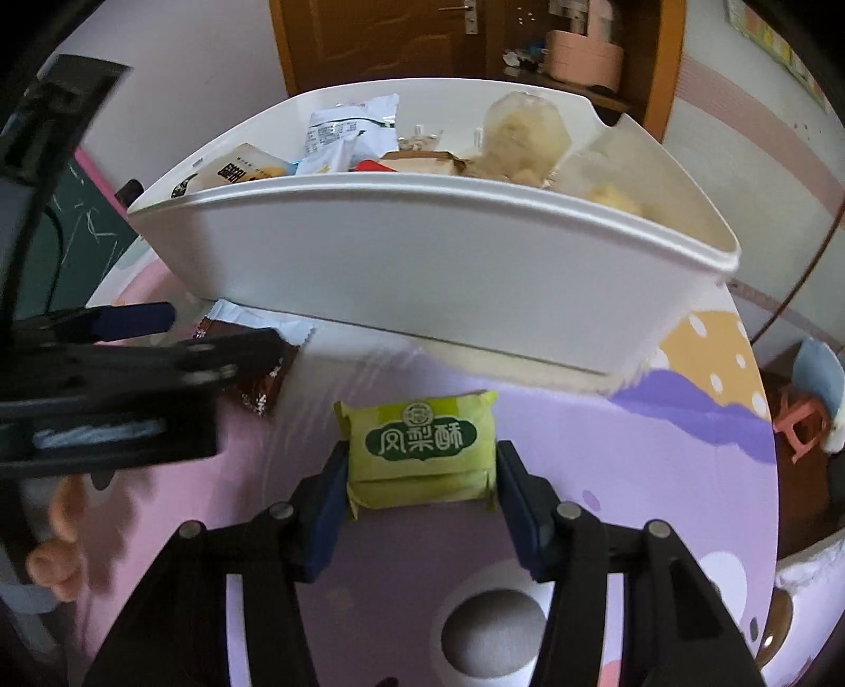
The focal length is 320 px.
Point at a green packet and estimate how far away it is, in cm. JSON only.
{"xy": [429, 449], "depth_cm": 10.7}
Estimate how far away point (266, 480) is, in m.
0.12
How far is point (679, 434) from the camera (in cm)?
12.3
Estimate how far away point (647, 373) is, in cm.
14.2
